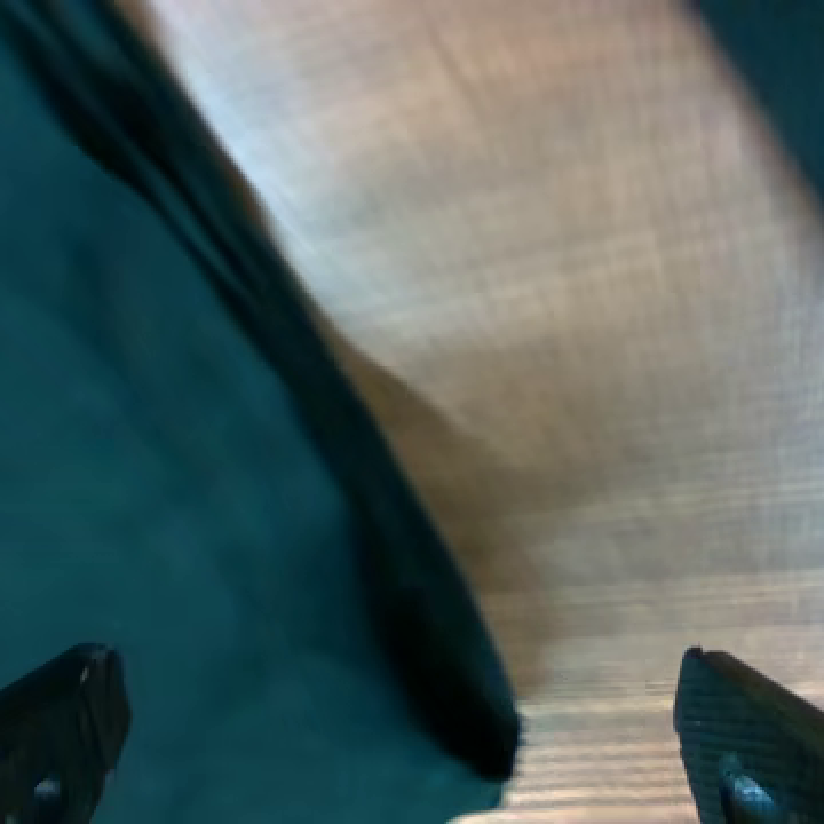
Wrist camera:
How far would my fingertips travel in a straight line to get to the dark cloth at pixel [28, 442]?
4.5 inches.

